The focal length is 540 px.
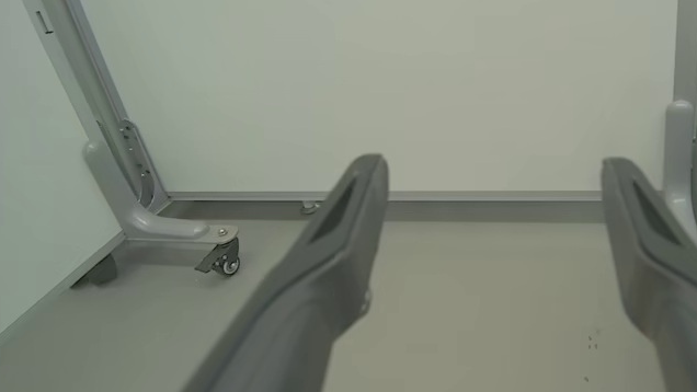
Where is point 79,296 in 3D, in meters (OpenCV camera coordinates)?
(-0.457, 0.169, 1.083)

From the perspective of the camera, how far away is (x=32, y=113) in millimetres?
893

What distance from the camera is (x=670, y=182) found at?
29.16 inches

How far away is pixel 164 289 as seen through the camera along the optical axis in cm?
103.1

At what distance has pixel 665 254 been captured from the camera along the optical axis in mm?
77

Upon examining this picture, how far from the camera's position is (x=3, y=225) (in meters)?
0.878

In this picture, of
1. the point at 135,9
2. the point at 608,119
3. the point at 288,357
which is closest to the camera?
the point at 288,357

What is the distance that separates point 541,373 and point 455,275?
0.224 meters

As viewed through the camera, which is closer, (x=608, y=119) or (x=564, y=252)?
(x=608, y=119)

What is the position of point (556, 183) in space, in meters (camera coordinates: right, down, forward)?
(0.335, -0.016, 0.837)

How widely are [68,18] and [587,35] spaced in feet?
2.755

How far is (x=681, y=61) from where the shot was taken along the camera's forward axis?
658 millimetres

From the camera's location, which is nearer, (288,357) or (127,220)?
(288,357)

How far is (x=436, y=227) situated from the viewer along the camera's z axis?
0.974 meters

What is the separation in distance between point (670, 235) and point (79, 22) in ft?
3.524

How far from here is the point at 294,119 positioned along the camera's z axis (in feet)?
3.137

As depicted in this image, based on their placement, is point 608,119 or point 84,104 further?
point 84,104

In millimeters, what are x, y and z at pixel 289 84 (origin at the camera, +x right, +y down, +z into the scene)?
(-95, -185, 920)

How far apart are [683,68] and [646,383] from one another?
1.381ft

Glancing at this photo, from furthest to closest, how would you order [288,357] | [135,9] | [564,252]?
[135,9] → [564,252] → [288,357]

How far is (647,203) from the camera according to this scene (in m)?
0.089

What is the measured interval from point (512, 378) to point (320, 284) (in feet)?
2.175

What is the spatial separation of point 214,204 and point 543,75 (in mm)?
716
